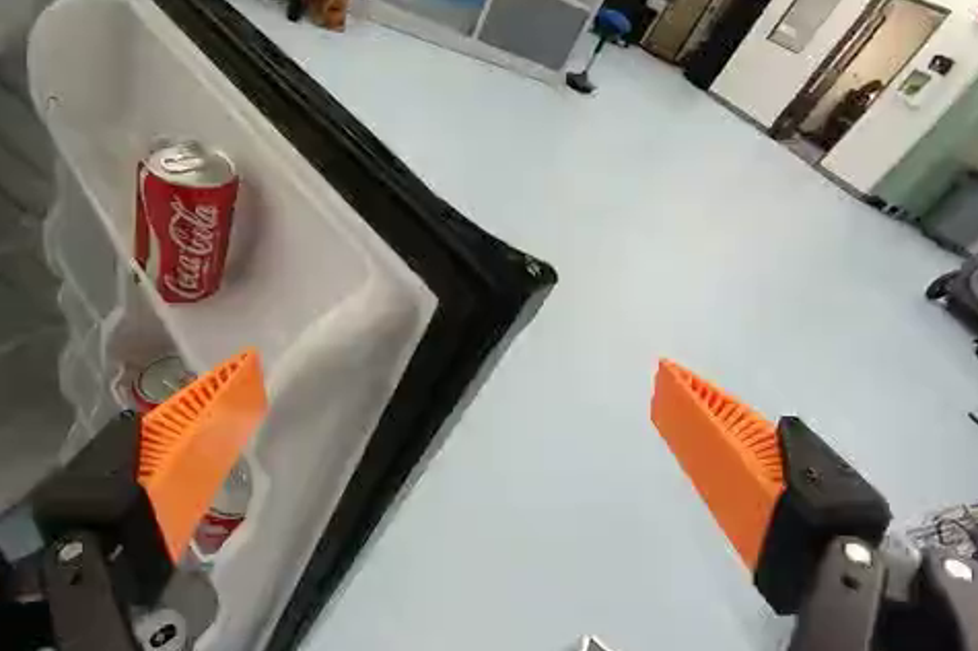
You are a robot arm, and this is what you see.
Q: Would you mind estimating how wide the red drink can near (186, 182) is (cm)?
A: 5.6 centimetres
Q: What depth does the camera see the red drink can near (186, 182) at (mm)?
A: 284 millimetres
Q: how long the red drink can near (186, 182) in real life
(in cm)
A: 10.8 centimetres
